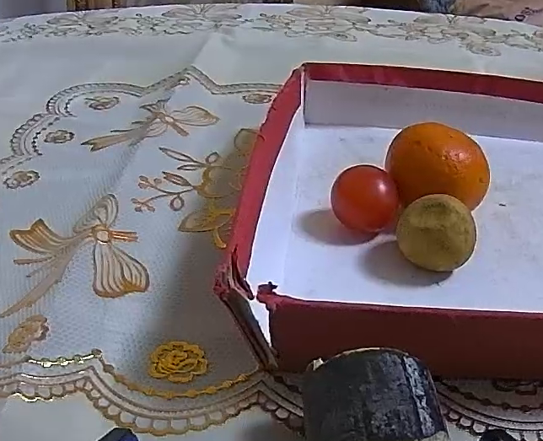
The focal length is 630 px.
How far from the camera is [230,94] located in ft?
1.265

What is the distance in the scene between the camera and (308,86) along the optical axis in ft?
1.069

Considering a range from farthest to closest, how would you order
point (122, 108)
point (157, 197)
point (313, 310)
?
point (122, 108) > point (157, 197) > point (313, 310)

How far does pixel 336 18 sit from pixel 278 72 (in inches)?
6.77

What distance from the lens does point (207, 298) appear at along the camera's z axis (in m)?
0.217

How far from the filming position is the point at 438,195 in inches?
8.85

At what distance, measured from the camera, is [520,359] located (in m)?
0.169

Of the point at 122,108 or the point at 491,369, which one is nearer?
the point at 491,369

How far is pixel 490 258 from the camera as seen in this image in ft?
0.780

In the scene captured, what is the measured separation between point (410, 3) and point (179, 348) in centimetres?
111.5

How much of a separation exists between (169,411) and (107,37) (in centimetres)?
41.9

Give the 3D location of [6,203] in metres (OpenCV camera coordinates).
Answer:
(-0.124, -0.010, 0.279)

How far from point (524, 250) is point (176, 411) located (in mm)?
153

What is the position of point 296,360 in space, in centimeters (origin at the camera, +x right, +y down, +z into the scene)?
(0.7, 4.0, 17.7)

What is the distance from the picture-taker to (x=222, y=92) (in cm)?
38.7

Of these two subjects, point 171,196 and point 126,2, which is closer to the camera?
point 171,196

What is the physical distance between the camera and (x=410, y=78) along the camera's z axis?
1.064 ft

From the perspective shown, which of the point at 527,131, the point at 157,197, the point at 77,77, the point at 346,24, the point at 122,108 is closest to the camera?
the point at 157,197

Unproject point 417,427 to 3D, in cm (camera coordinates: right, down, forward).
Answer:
(3.2, 4.5, 13.2)

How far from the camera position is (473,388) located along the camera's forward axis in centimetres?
17.9

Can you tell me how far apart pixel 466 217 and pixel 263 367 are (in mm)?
92

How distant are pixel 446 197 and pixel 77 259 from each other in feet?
0.449
